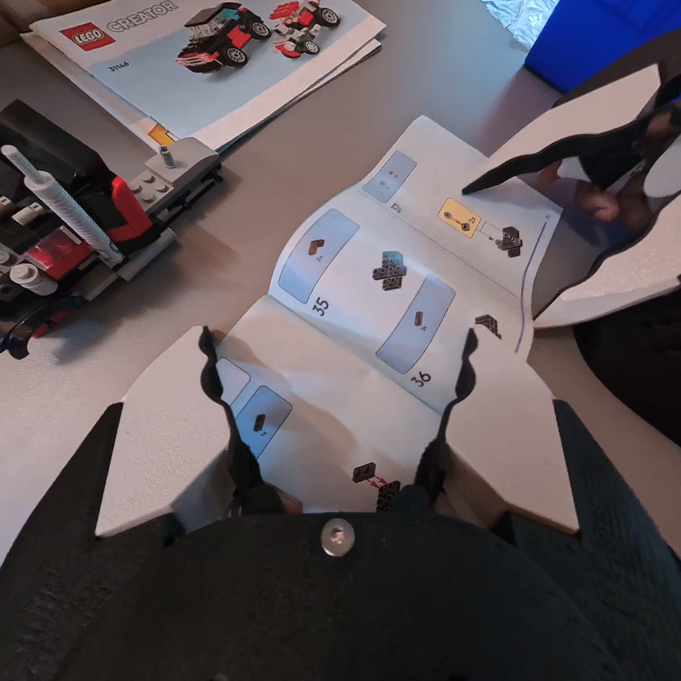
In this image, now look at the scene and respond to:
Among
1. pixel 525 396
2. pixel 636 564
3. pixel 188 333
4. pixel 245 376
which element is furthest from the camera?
pixel 245 376

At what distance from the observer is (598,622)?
43 mm

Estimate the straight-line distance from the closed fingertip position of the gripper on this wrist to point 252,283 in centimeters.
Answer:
5.0

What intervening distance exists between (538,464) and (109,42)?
0.299 metres

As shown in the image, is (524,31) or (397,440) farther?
(524,31)

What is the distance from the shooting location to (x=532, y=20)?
0.277 metres

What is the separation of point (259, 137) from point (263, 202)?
0.161ft

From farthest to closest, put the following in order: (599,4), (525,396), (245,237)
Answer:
(599,4) > (245,237) > (525,396)

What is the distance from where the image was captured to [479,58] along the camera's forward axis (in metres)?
0.247

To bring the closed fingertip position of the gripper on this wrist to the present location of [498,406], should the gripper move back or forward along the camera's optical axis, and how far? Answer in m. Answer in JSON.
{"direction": "back", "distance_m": 0.064}

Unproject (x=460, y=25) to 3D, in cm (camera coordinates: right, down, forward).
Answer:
(10.8, -28.3, 25.7)

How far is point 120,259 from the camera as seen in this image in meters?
0.120

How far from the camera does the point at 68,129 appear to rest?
0.509 ft

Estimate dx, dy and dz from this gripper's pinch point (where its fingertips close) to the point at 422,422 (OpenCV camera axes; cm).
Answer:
(4.2, 5.1, 0.1)

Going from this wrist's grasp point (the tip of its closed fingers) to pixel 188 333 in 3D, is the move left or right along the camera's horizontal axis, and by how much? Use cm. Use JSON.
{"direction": "left", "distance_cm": 5.9}

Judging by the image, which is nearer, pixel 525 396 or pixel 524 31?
pixel 525 396

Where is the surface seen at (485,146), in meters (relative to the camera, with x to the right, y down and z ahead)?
(0.109, -0.146, 0.215)

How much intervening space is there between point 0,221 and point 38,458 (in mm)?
87

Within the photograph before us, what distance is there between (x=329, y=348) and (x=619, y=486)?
111mm

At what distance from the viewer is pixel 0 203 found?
0.090m

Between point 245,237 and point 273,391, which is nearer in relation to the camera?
point 273,391

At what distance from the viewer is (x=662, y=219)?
12.6cm

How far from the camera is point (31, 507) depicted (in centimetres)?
10.7

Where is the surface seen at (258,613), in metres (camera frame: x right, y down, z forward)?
(-0.012, 0.039, 0.041)

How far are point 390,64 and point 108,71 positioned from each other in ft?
0.632

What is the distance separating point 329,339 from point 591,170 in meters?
0.187

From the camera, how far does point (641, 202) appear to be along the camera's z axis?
169 mm
